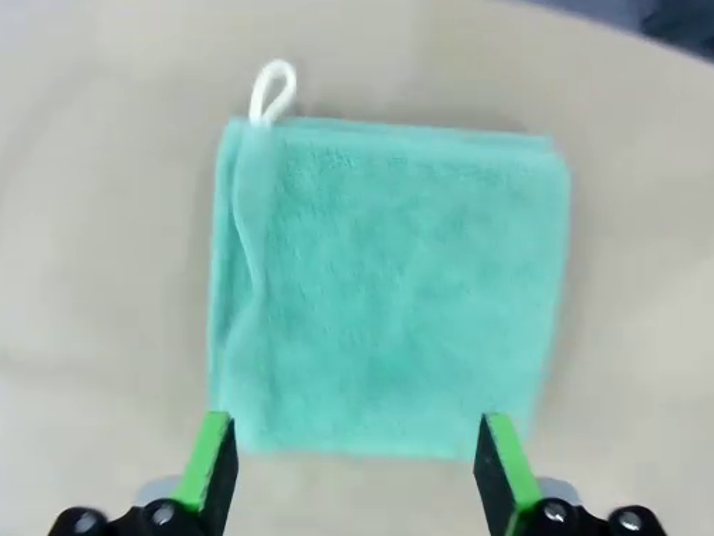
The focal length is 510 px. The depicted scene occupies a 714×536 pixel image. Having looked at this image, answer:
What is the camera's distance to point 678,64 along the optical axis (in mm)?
234

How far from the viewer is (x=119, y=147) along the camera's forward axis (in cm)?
25.8

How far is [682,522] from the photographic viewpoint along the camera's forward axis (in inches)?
11.58

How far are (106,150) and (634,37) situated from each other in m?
0.30

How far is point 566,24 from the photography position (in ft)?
0.77

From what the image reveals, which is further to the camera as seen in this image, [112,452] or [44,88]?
[112,452]

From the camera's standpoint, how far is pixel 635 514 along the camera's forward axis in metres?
0.09

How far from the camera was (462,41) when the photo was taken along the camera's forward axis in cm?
24.0

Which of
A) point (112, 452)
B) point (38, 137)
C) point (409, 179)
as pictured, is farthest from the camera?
point (112, 452)

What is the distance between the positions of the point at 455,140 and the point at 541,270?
7.6 centimetres

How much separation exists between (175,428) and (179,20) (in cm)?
24.0

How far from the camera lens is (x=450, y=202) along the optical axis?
235 mm

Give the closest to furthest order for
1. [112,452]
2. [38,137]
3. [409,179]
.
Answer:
[409,179] < [38,137] < [112,452]

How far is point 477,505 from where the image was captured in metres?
0.29

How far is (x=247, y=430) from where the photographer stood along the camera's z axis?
266 millimetres

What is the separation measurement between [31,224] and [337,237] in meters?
0.19

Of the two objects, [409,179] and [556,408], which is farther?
[556,408]

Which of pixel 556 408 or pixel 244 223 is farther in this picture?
pixel 556 408

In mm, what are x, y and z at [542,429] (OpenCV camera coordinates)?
(112, 95, 281)

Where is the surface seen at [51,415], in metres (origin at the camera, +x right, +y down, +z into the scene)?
(-0.211, 0.100, 0.298)

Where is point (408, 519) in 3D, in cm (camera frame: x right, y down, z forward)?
(3.4, 16.1, 30.0)

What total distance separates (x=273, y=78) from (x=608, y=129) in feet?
0.58

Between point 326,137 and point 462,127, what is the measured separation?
7.0 cm
